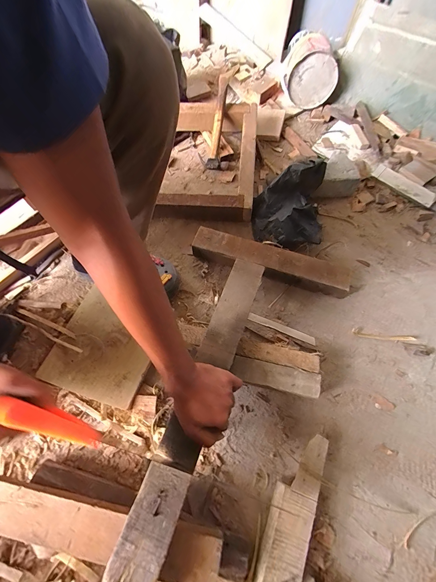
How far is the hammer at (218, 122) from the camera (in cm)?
76.2
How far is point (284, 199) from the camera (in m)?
0.617
